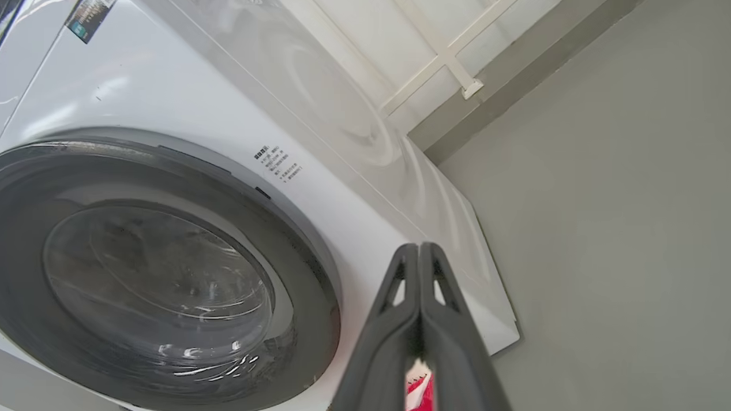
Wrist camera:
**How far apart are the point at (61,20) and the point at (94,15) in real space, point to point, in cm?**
roughly 3.5 centimeters

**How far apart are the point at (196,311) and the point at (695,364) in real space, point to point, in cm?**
roughly 73.6 centimeters

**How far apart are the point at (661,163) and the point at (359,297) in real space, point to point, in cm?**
roughly 60.7 centimeters

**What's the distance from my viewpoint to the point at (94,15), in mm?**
roughly 401 millimeters

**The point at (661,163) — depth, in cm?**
roughly 66.6 centimeters

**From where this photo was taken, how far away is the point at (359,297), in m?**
roughly 0.569 meters

